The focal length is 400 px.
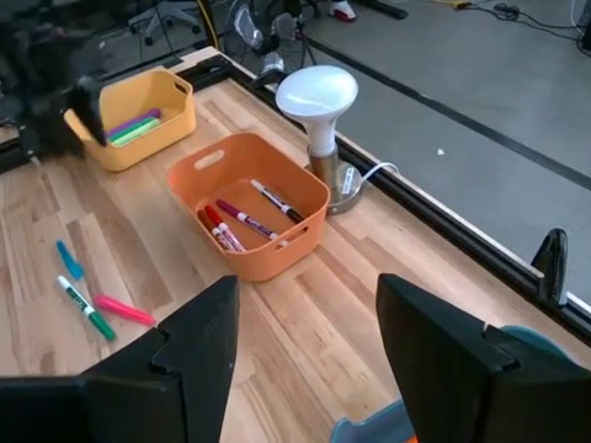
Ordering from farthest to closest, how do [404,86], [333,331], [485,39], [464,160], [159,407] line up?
[485,39]
[404,86]
[464,160]
[333,331]
[159,407]

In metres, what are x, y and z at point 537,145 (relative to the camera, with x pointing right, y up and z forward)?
(1.113, 0.350, 1.891)

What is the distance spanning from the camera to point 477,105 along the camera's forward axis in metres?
2.155

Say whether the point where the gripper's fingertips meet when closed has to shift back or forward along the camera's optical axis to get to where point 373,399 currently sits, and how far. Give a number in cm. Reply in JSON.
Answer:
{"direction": "forward", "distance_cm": 27.6}

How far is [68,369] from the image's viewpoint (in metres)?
0.429

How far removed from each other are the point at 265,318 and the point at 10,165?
0.586 meters

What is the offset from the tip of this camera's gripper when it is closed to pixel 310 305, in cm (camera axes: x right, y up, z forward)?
(1.2, -7.8, 35.1)

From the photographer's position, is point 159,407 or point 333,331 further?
point 333,331

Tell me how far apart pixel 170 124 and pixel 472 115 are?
185.4 cm

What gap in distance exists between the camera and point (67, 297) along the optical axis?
497 mm

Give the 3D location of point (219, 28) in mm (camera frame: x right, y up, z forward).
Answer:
(-542, 1373, 2815)

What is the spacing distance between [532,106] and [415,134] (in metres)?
0.636

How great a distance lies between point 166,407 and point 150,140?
671 millimetres

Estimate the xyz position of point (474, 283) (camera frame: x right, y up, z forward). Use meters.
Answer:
(0.201, -0.070, 0.460)

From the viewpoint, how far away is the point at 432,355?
0.254 feet

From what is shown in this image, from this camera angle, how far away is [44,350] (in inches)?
17.65

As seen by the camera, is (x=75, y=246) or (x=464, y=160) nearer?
(x=75, y=246)

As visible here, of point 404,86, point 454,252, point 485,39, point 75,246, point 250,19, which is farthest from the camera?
point 485,39

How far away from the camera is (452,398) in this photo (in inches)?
2.79

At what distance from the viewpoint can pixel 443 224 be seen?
507mm

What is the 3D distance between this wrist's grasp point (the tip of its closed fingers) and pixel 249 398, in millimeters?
330

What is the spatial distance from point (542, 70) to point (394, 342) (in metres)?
2.767

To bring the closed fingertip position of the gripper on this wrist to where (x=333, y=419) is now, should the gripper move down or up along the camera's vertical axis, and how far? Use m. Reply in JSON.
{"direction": "down", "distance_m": 0.167}

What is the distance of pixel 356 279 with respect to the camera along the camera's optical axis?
47.8 cm

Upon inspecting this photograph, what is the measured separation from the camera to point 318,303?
461mm

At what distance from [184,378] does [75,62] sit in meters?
0.468

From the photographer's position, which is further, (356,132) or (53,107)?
(356,132)
